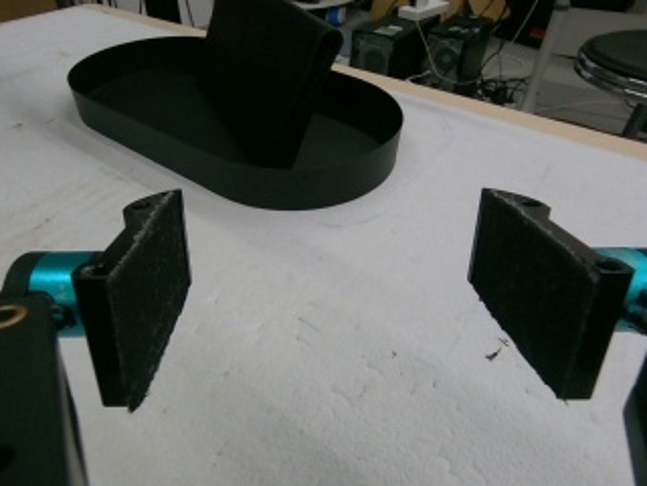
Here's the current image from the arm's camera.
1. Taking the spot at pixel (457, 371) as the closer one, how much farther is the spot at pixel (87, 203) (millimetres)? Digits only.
78
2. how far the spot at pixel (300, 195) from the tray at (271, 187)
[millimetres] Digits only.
18
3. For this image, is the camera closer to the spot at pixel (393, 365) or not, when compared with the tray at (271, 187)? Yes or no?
Yes
